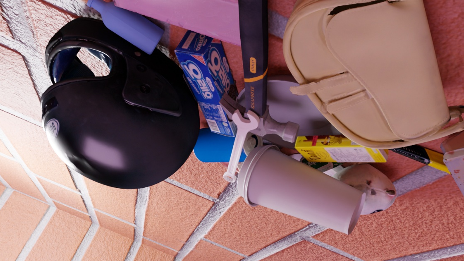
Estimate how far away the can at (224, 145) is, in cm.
82.7
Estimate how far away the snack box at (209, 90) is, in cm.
68.8
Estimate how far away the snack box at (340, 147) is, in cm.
66.6
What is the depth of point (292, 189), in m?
0.663
